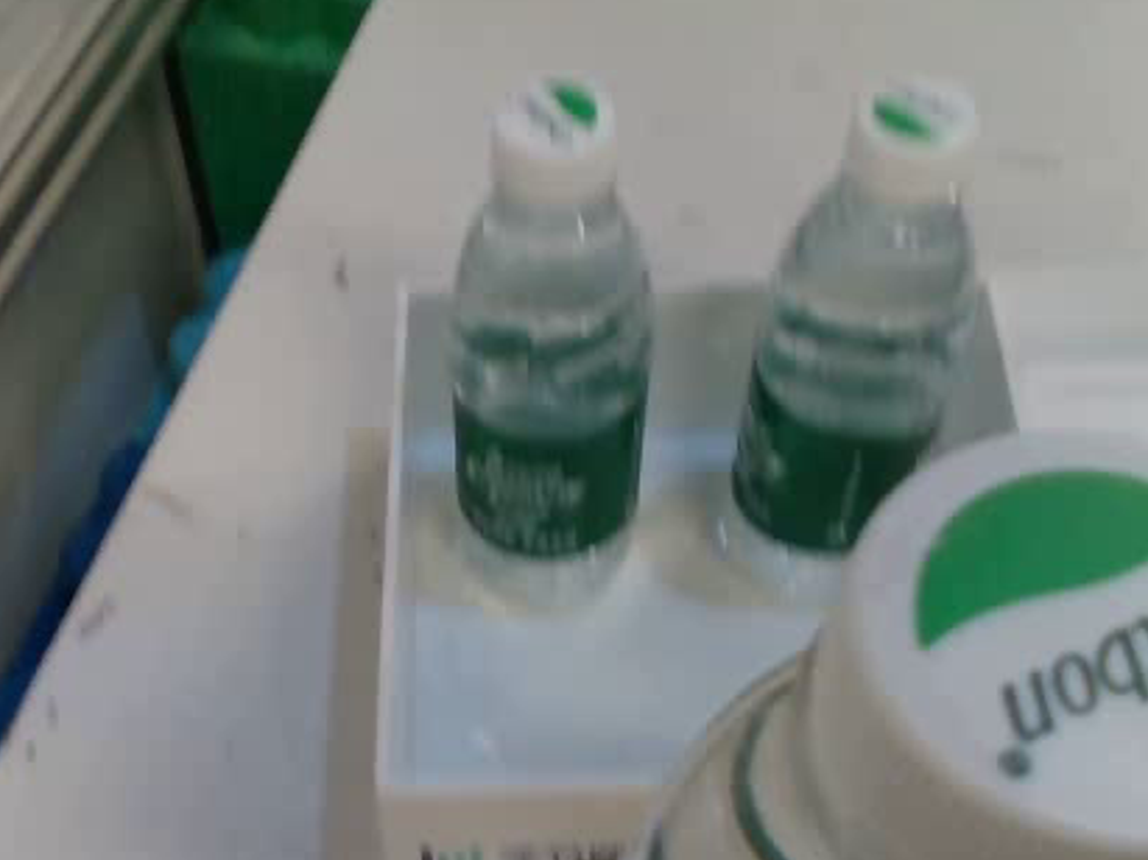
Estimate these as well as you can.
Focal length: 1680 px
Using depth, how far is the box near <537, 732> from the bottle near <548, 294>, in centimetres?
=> 15.2cm
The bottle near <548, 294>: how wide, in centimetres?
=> 5.6cm
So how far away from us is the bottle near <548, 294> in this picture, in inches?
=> 18.2in
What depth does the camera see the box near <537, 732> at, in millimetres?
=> 548mm
